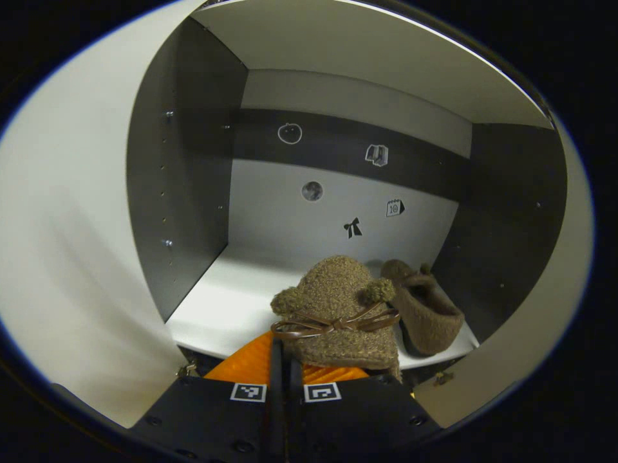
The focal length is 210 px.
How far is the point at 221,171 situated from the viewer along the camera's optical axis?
0.314 metres

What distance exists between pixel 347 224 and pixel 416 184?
17.5cm

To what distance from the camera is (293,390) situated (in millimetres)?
63

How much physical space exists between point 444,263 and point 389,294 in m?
0.383

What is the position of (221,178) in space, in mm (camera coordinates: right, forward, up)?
(-149, 319, 105)

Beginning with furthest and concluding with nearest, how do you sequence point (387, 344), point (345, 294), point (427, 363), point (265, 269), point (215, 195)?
point (265, 269) → point (215, 195) → point (427, 363) → point (345, 294) → point (387, 344)

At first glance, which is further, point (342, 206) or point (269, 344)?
point (342, 206)

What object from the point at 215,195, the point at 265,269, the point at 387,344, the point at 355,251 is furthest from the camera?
the point at 355,251

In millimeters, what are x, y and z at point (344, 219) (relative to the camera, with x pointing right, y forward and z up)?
(70, 404, 27)

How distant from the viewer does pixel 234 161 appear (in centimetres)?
35.2

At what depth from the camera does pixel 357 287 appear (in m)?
0.140

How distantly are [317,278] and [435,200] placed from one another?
1.235ft

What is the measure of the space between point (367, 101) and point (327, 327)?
1.331 ft

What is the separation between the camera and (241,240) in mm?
424

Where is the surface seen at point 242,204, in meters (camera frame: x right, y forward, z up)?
(-0.131, 0.390, 0.061)

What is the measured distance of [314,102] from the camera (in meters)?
0.306

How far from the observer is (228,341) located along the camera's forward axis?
20.6 cm

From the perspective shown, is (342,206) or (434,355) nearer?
(434,355)

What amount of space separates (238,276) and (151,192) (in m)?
0.230

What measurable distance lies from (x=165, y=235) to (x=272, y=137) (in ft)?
0.875

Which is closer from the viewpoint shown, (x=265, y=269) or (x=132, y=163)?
(x=132, y=163)

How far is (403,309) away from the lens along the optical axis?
0.818 ft

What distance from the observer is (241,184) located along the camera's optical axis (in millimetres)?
372
